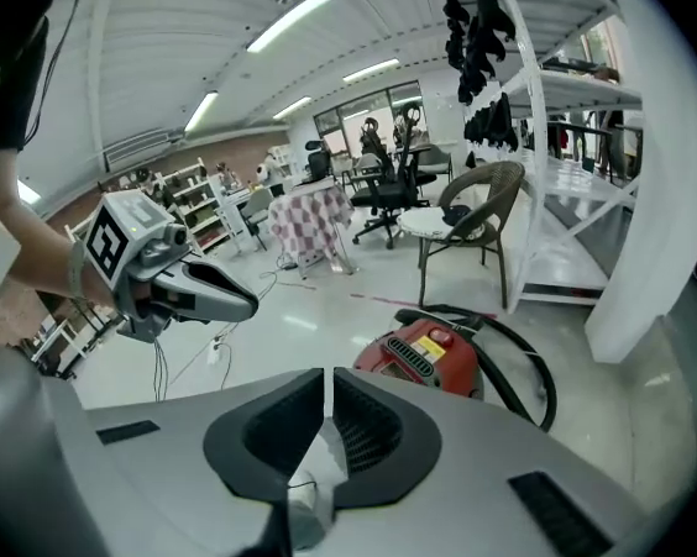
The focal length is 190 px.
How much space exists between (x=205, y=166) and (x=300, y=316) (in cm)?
433.4

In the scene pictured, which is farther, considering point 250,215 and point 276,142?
point 276,142

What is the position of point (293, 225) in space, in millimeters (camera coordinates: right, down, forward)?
(-325, -318, 1059)

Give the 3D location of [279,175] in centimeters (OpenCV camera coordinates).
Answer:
(-163.2, -250.7, 401.4)

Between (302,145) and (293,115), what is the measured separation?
936 millimetres

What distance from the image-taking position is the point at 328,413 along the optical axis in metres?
0.663

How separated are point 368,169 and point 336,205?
2093mm

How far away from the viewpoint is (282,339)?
1.040 metres

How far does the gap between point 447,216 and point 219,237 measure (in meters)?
4.114

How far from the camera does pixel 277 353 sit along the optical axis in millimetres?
960

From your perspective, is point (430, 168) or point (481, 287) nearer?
point (481, 287)

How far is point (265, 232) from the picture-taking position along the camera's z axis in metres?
3.034

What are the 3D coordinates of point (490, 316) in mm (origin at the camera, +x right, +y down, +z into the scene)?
(718, 192, 828)

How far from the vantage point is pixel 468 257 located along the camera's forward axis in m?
1.233

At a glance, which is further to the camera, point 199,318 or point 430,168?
point 430,168

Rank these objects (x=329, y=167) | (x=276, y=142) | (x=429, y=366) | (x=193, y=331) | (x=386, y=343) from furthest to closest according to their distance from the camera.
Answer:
(x=276, y=142) > (x=329, y=167) > (x=193, y=331) > (x=386, y=343) > (x=429, y=366)

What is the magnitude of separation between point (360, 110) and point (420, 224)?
5105 mm

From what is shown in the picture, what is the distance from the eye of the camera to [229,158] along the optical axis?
11.382 feet

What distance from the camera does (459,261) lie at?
4.038 feet

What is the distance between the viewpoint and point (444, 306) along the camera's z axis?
93.1cm

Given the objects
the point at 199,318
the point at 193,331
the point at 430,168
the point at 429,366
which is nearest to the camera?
the point at 199,318

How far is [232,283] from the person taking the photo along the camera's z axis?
19.7 centimetres

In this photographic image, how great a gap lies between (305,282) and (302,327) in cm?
47.7
